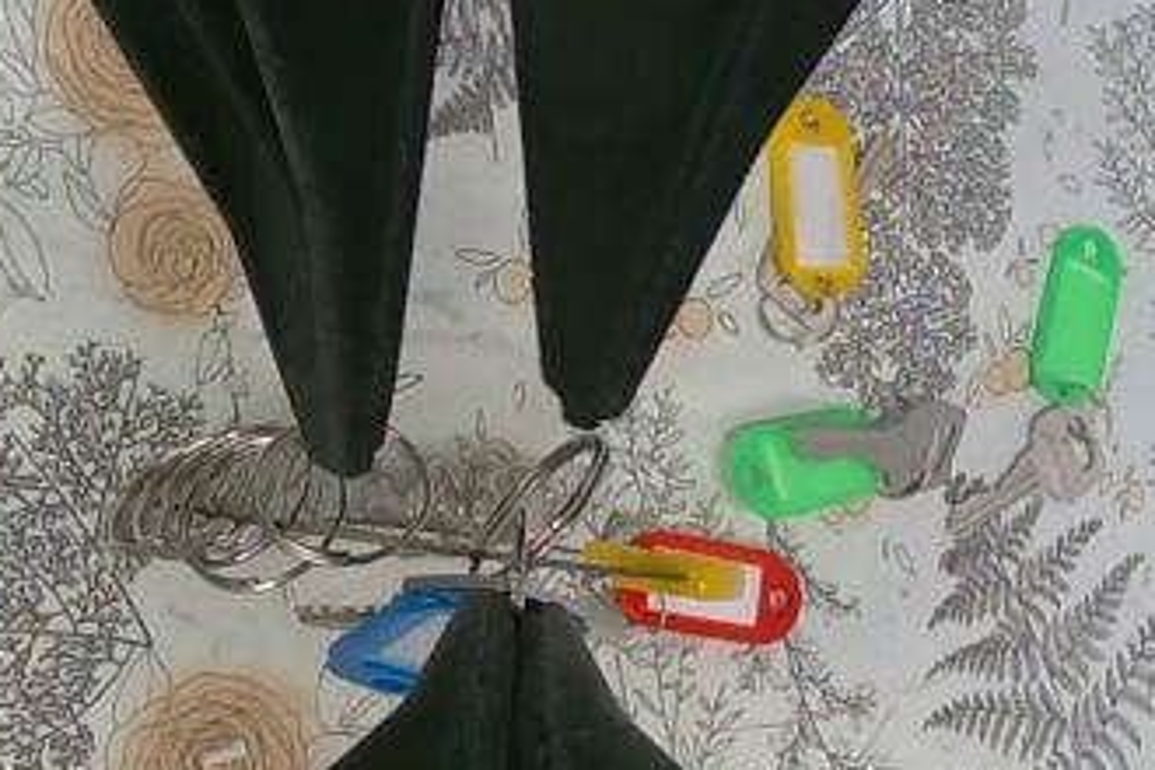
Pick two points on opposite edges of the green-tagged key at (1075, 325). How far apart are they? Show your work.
Physical size ≈ 4.8 cm
Edge pixels: (1061, 404), (1093, 229)
Size in pixels = sqrt((1093 - 1061)^2 + (404 - 229)^2) = 178 px
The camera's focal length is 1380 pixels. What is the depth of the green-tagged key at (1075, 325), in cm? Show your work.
Distance from the camera = focal length * physical size / size in pixels = 1380 * 4.8 / 178 = 37.2 cm
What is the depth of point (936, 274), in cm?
34.3
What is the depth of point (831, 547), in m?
0.332
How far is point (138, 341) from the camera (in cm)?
27.1
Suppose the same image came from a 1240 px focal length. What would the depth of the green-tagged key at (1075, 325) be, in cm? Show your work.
Distance from the camera = focal length * physical size / size in pixels = 1240 * 4.8 / 178 = 33.4 cm
